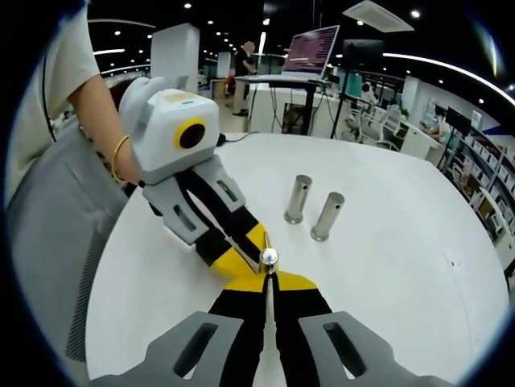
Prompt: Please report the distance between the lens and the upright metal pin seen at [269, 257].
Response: 12.4 cm, roughly.

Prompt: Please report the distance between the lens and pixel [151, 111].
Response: 8.6 cm, roughly.

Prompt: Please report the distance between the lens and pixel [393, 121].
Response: 252.0 cm, roughly.

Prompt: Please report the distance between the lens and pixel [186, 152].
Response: 12.0 cm, roughly.

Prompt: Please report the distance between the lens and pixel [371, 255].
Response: 18.7 cm, roughly.

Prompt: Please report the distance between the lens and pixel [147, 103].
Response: 8.5 cm, roughly.

